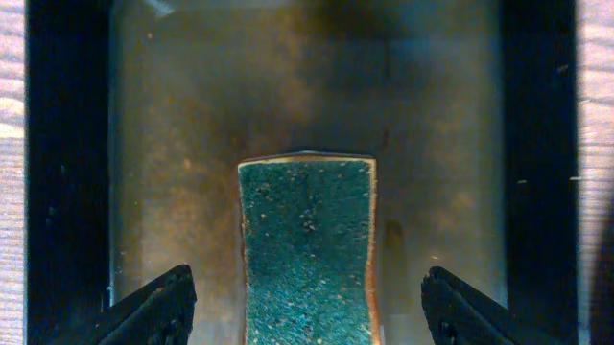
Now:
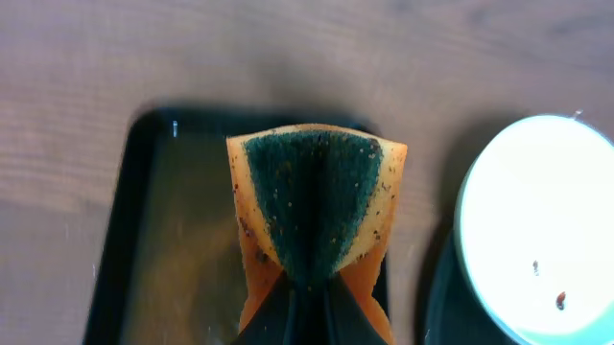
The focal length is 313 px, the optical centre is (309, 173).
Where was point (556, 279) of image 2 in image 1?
out of view
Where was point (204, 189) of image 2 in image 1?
[204, 89]
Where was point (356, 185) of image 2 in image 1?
moved
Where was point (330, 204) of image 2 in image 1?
moved
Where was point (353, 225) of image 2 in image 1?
moved
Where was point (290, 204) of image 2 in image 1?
moved
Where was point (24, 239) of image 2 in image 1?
out of view
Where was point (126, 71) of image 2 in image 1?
out of view
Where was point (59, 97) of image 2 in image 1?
out of view
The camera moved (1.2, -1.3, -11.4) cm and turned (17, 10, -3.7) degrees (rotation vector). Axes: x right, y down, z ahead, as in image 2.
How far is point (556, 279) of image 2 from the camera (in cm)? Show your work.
In image 1: out of view, so can't triangulate
Estimated depth ≈ 25.9 cm
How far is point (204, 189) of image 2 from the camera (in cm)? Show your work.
In image 1: (204, 89)
Lens distortion: small
With the camera's turn undone = (204, 89) rotated by (-17, -10, 3.7) degrees = (147, 173)
Parallax in x = 147 - 204 = -57 px
Pixels from centre = 147 - 309 = -162 px
Depth = (focal length × move right - pixels from centre × move ahead) / parallax = (313 × 1.2 - (-162) × (-11.4)) / (-57) = (375.6 - 1846.8) / (-57) = -1471.2 / (-57) = 25.8 cm
